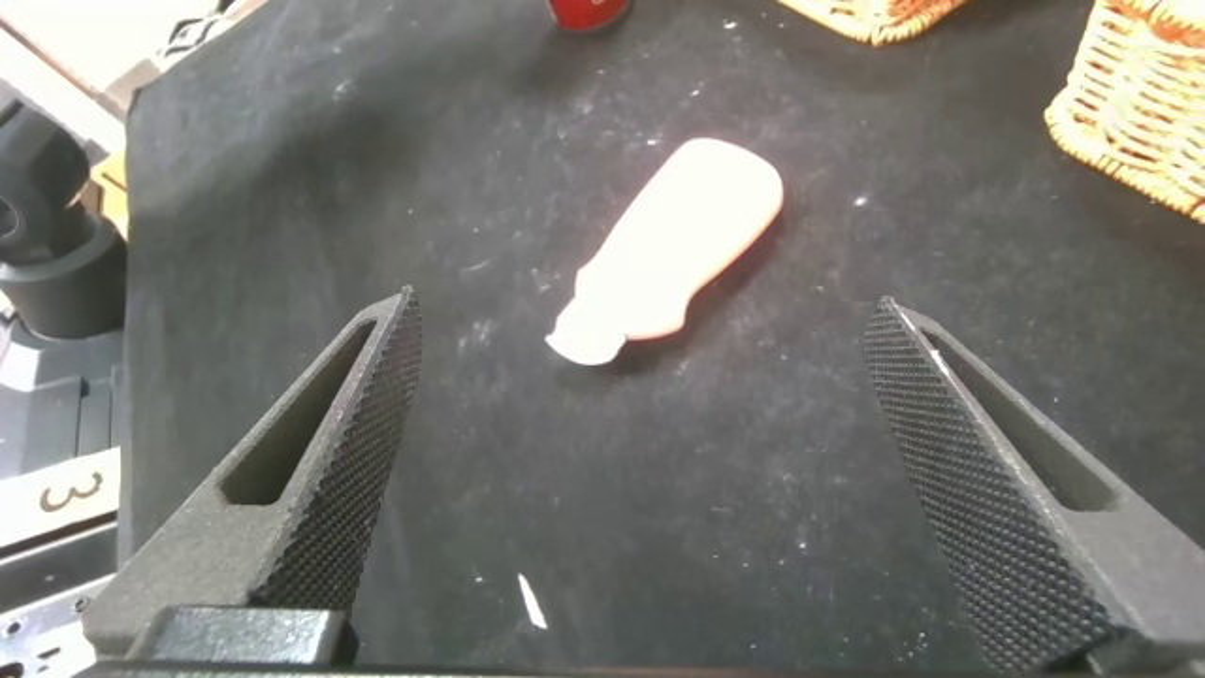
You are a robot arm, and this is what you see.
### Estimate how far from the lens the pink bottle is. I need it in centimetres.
From the lens, the pink bottle is about 25.8 cm away.

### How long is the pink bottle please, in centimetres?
Lengthwise, the pink bottle comes in at around 11.9 cm.

